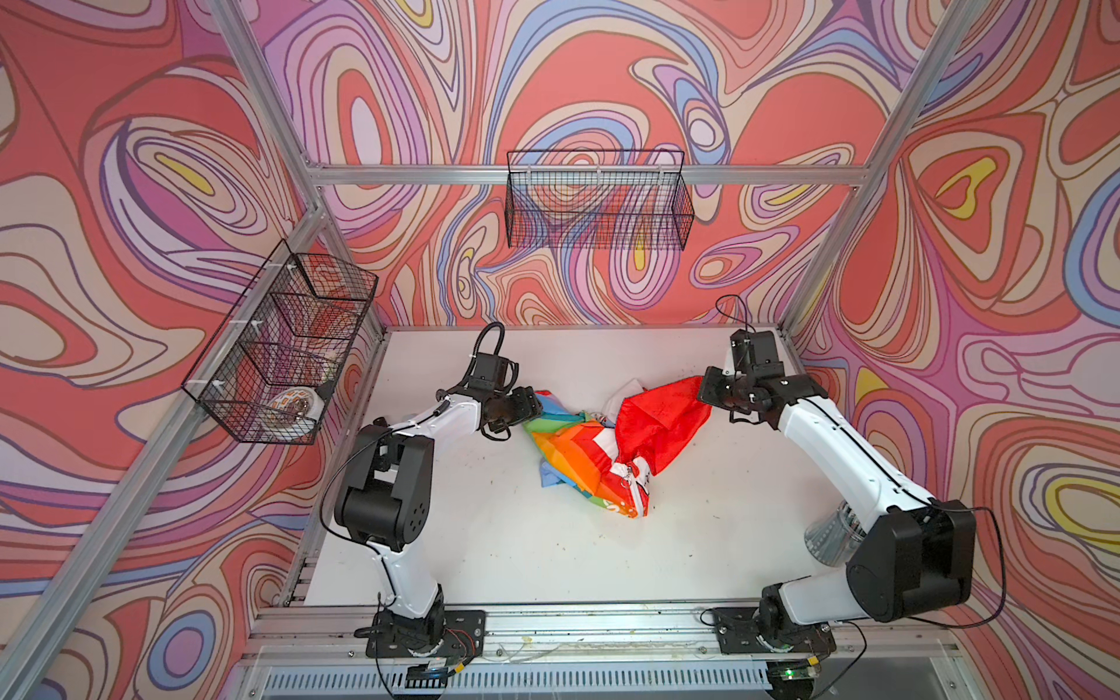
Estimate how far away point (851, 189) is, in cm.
93.7
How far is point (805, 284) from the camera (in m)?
1.142
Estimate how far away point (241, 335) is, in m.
0.691
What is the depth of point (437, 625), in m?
0.674
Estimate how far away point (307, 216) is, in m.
0.931
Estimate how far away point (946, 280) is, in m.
0.742
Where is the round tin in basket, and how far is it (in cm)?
(296, 409), 71.7 cm
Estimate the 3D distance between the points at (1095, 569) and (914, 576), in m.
0.347
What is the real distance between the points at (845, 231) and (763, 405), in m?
0.668
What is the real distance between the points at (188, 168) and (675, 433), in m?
0.923
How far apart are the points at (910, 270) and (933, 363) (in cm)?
18.6
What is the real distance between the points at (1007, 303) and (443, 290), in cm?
113.4
